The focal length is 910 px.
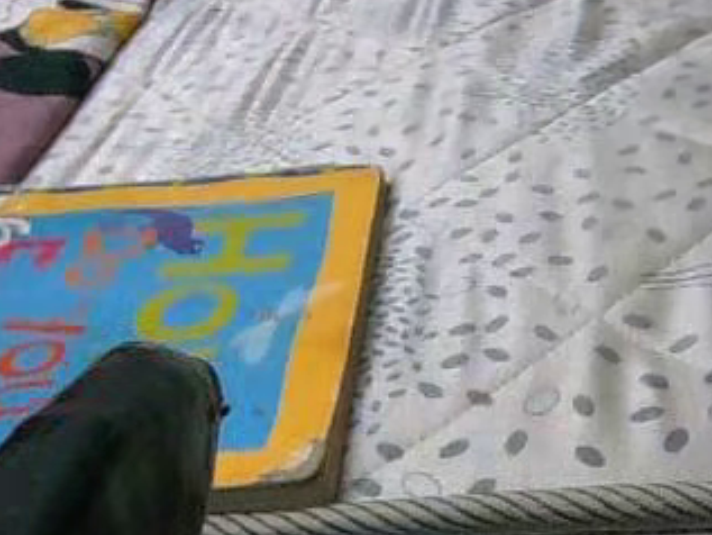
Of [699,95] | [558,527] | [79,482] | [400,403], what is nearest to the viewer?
[79,482]

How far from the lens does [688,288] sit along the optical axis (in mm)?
266

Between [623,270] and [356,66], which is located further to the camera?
[356,66]

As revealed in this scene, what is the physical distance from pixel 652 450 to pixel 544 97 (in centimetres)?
20.3

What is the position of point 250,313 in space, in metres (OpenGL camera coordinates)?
(-0.032, -0.014, -0.287)

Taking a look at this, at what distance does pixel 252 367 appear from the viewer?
264 mm

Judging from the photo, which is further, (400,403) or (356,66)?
(356,66)

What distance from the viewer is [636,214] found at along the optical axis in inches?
11.91

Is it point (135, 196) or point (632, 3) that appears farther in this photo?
point (632, 3)

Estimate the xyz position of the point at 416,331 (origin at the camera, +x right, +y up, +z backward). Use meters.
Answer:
(0.019, -0.019, -0.276)

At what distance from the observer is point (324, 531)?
0.724 feet

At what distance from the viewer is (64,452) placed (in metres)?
0.071

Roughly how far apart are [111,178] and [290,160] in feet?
0.254

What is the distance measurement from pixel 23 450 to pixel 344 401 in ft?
0.595

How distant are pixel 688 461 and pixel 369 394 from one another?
8.9 centimetres

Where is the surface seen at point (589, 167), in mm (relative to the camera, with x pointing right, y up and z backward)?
(86, 37, -333)

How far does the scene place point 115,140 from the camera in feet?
1.417

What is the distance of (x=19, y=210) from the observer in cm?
36.5

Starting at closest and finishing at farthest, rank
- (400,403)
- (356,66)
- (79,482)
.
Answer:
(79,482), (400,403), (356,66)

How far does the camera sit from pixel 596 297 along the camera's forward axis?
0.892 feet

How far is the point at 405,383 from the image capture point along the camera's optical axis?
259 millimetres

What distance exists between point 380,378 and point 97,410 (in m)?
0.187
